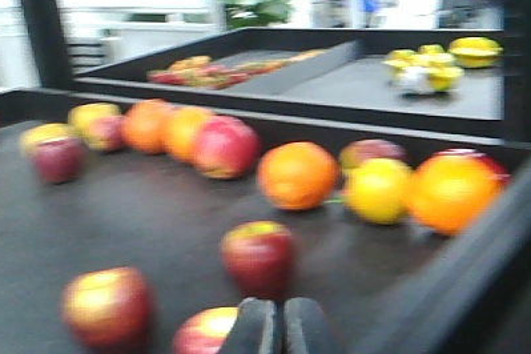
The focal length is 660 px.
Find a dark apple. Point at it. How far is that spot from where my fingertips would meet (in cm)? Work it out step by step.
Where the fingertips would meet: pixel (275, 350), depth ≈ 12.0 cm
Dark apple: pixel (108, 304), depth ≈ 55.2 cm
Forward = object depth − fingertip depth = 55.2 − 12.0 = 43.2 cm
Right of the fingertips ≈ -13.9 cm
Down from the fingertips ≈ 6.9 cm
Straight-line distance = √(forward² + right² + down²) = √(43.2² + (-13.9)² + 6.9²) = 45.9 cm
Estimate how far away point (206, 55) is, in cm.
194.4
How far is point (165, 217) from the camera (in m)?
0.899
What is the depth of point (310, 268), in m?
0.729
